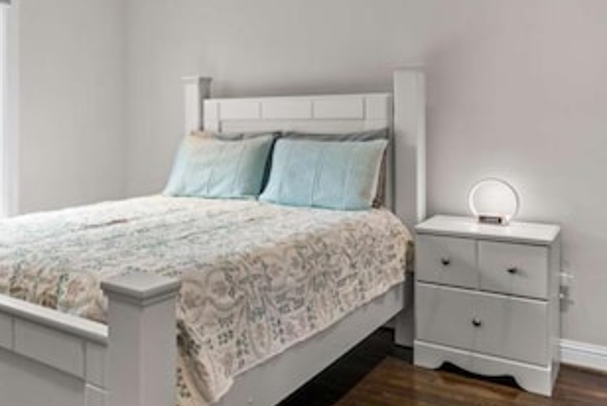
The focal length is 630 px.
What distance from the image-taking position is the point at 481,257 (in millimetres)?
3142

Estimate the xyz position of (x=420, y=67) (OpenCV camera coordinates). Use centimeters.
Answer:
(63, -76, 360)

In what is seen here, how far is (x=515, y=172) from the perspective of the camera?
346 cm

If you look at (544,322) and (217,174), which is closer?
(544,322)

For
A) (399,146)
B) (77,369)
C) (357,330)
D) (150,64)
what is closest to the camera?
(77,369)

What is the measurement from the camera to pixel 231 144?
372 cm

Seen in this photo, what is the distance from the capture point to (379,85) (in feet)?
12.3

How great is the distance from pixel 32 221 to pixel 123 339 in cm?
133

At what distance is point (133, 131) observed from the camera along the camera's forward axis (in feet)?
15.1

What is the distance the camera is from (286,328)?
224 centimetres

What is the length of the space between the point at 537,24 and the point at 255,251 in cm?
202

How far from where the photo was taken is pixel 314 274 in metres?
2.48

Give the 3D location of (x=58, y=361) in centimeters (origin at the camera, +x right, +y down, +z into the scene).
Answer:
(-68, 44, 169)

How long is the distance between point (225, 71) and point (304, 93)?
623 mm

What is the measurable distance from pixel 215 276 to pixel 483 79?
7.00 ft

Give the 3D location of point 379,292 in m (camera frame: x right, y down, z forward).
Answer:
(0.32, 0.40, 3.04)

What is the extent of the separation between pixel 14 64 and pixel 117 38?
1.03 metres

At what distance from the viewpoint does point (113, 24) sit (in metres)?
4.43

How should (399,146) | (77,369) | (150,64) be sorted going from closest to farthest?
1. (77,369)
2. (399,146)
3. (150,64)

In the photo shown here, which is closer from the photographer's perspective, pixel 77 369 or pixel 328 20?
pixel 77 369

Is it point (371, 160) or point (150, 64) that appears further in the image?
point (150, 64)

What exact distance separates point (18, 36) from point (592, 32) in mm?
3165

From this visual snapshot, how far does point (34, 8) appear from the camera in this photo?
372 cm
